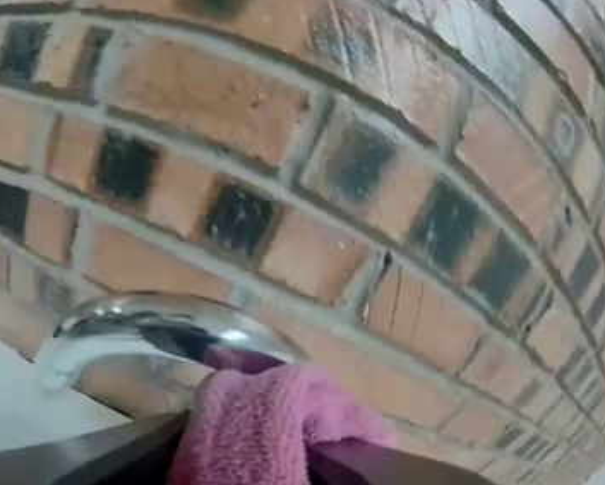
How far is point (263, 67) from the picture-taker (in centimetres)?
13.2

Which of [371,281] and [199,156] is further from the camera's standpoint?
[371,281]

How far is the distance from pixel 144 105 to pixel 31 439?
30.8 centimetres

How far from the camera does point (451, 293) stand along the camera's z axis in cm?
18.3

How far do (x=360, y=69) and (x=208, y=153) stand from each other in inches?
3.79

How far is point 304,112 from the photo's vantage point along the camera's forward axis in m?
0.142

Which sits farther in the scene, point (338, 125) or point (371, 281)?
point (371, 281)

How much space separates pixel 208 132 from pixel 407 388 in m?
0.241

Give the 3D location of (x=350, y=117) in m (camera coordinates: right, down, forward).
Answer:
(0.028, -0.068, 0.146)

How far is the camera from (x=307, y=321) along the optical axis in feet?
0.574

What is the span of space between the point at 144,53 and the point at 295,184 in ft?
0.380

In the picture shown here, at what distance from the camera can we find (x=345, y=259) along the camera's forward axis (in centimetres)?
16.6

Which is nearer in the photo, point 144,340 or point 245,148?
point 144,340

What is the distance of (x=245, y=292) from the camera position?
16.3 centimetres

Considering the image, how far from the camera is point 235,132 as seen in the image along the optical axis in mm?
139

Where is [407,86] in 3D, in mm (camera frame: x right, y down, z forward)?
(63, -88, 145)

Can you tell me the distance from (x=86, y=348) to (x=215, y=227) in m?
0.098

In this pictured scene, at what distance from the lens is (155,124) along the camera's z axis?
0.130 m

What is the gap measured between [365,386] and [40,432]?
0.312m

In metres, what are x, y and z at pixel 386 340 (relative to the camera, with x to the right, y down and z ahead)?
(0.064, 0.069, 0.187)

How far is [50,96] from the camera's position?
110mm
